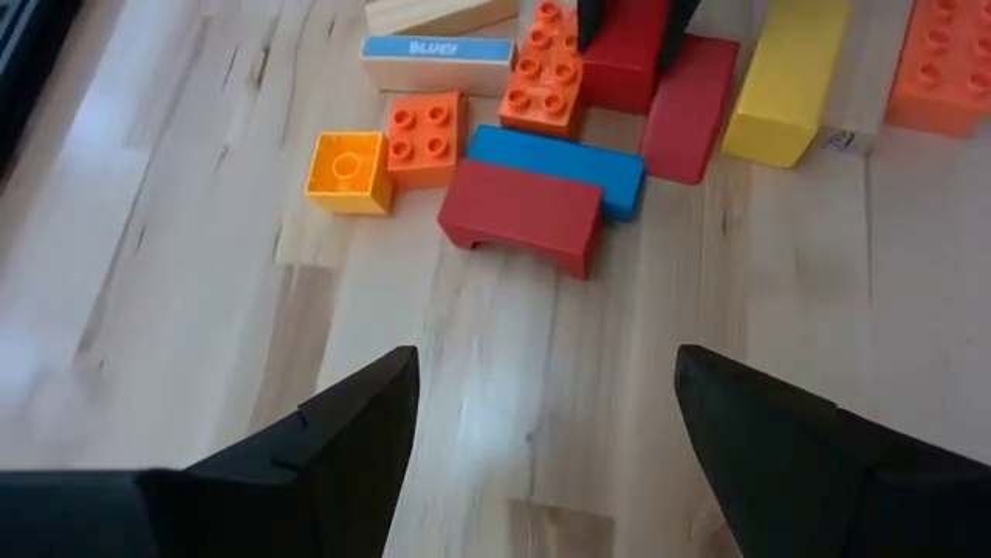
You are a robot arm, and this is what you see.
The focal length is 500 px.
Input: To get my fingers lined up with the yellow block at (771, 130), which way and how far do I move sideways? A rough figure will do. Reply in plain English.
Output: Measured sideways from the fingers, the position of the yellow block at (771, 130) is 9 cm right.
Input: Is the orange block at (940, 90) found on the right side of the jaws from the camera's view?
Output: Yep
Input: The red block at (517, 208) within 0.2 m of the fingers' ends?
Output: Yep
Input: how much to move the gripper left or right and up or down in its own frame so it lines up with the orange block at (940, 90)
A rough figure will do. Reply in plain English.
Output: To line the gripper up with the orange block at (940, 90) in its own frame, it should move 16 cm right and 6 cm up.
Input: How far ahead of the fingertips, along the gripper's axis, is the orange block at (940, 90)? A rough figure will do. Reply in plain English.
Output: Counting only the direction the gripper points, the orange block at (940, 90) is ahead of the jaw tips by 11 cm.
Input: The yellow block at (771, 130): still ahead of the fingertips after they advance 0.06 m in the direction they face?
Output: Yep
